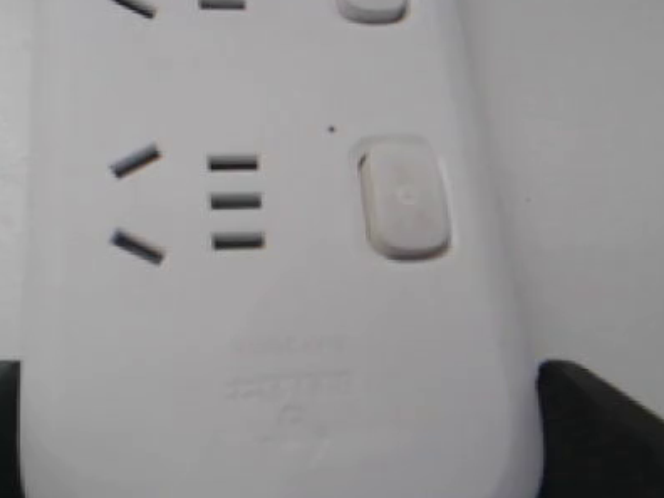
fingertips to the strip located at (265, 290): 24 mm
